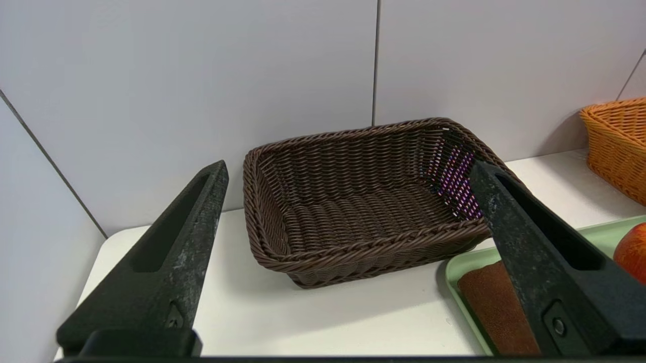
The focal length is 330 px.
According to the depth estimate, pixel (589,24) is 0.427 meters from the camera.
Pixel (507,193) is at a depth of 0.098 meters.
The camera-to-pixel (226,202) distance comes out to 0.485 meters.
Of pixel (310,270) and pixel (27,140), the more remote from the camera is pixel (27,140).
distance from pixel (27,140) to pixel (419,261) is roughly 0.470 meters
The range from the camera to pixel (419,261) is 0.383 meters.
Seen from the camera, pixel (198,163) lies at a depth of 0.436 meters.
